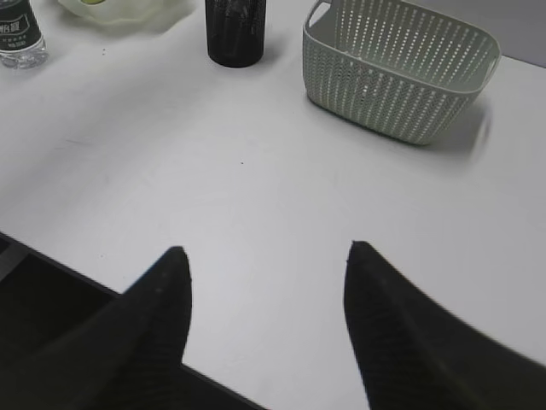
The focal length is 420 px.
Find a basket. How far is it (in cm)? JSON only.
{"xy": [421, 73], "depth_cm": 55.6}
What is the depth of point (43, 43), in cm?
53.2
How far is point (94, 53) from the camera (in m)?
0.56
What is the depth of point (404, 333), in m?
0.08
